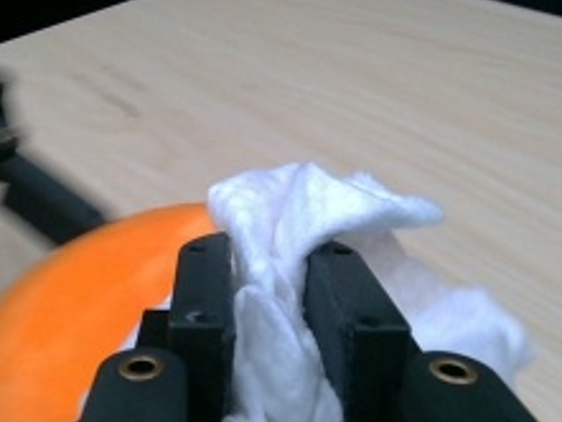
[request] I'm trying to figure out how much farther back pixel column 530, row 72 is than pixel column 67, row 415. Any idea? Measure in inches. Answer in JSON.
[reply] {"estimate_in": 12.7}
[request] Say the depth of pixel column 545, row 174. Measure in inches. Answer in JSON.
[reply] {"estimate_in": 12.6}
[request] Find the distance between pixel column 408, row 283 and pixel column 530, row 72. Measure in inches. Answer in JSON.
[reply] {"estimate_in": 13.9}
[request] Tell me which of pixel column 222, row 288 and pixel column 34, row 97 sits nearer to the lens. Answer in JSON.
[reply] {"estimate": "pixel column 222, row 288"}
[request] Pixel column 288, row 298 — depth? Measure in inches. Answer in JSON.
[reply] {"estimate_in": 3.7}
